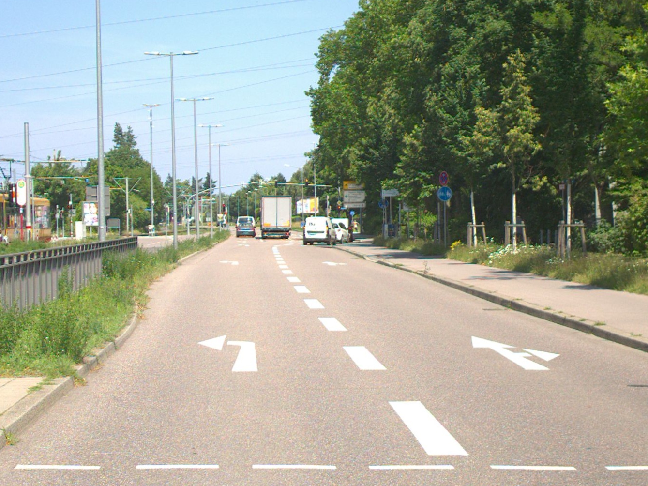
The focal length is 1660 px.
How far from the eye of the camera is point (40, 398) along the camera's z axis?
12.8m

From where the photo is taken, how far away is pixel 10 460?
1017cm

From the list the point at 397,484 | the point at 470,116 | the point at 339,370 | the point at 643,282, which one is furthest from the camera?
the point at 470,116

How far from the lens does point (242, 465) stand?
10.2 meters

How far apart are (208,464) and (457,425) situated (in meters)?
2.60

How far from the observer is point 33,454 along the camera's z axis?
34.5ft

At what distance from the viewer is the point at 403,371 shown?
16.4m

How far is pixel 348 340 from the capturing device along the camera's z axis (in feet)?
67.0

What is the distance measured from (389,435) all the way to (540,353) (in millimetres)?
7466

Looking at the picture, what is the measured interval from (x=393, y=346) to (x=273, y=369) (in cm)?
340

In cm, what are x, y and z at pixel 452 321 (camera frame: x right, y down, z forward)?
(193, 117, 2502)

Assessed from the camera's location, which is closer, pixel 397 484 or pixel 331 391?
pixel 397 484

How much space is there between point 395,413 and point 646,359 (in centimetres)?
600

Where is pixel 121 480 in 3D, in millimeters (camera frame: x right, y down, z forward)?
(-1148, 1338, 9355)

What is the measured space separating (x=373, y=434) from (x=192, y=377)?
439 centimetres

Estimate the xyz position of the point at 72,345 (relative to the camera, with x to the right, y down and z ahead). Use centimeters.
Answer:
(-239, 97, 1573)

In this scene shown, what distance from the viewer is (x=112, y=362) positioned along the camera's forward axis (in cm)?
1689

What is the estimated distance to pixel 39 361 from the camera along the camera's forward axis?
1527cm

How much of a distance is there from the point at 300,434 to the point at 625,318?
41.8ft

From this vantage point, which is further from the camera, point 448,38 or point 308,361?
point 448,38

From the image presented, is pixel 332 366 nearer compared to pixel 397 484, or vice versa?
pixel 397 484

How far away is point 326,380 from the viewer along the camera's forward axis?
1554 centimetres

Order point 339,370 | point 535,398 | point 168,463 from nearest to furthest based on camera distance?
point 168,463 < point 535,398 < point 339,370
